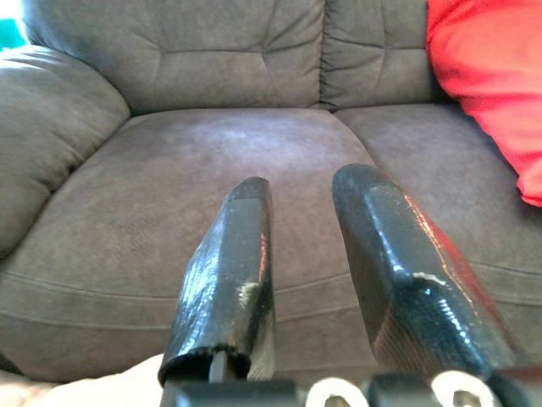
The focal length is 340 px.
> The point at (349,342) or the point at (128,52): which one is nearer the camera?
the point at (349,342)
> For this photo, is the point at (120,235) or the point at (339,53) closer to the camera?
the point at (120,235)
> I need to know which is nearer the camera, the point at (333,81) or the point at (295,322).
the point at (295,322)
